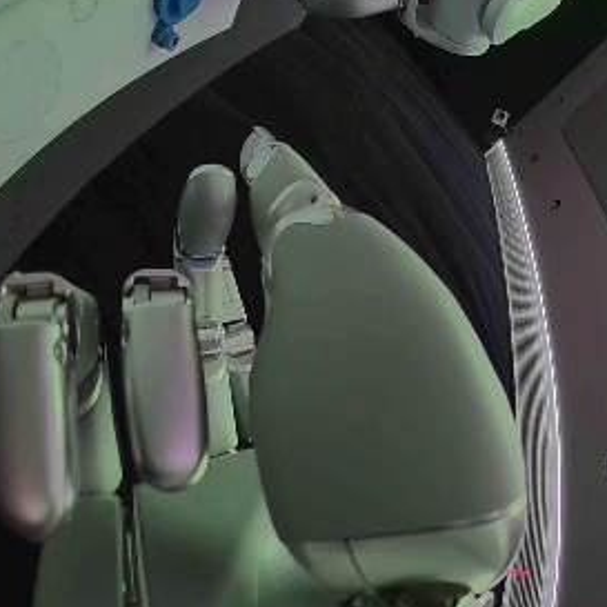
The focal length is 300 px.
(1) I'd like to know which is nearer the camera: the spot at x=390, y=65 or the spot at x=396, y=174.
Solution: spot at x=396, y=174
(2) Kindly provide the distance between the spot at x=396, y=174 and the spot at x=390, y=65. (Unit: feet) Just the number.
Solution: 3.5
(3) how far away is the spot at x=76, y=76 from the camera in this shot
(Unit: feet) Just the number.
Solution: 0.5
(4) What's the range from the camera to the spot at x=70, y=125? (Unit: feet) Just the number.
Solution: 0.6
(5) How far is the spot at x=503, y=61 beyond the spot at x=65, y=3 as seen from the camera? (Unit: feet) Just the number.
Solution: 6.4
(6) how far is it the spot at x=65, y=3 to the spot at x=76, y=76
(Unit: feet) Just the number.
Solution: 0.2
